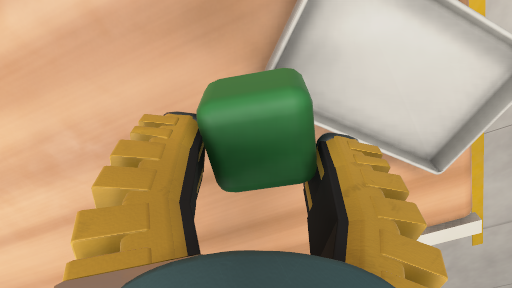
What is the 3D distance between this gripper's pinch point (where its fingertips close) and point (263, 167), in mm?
9

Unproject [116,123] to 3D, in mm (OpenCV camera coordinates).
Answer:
(-108, -16, 217)

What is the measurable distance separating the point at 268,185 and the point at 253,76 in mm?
45

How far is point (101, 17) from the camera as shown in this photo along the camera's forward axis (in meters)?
0.18

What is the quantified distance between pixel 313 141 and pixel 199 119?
4.3 cm

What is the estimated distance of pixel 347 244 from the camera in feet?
0.24

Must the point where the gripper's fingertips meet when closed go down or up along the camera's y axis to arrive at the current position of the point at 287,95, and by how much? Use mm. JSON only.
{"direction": "up", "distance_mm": 27}

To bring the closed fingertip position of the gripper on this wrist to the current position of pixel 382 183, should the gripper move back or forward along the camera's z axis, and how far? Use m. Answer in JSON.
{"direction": "back", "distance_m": 0.025}

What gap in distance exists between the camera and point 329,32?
180 millimetres

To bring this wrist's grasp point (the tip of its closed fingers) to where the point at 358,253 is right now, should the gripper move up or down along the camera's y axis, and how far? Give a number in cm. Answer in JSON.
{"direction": "down", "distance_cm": 1.7}

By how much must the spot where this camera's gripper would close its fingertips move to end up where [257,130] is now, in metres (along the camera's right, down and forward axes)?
(0.000, -0.015, -0.017)

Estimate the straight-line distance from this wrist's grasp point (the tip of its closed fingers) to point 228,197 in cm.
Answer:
14.8

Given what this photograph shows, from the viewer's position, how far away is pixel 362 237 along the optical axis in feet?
0.24

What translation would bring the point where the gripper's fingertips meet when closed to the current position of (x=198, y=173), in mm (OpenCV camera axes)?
(-23, 1, -8)

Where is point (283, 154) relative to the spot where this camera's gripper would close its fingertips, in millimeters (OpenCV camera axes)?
(9, -6, -12)

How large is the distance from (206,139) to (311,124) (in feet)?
0.13

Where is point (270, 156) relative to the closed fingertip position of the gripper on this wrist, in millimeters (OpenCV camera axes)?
(5, -5, -11)

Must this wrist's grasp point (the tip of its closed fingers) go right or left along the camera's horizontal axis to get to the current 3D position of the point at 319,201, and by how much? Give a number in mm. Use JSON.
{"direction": "right", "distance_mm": 22}

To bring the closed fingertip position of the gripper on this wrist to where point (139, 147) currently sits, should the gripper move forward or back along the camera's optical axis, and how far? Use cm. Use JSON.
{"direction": "back", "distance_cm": 2.9}

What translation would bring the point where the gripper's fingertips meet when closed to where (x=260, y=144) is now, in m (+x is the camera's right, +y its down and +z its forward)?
(0.001, -0.010, -0.014)
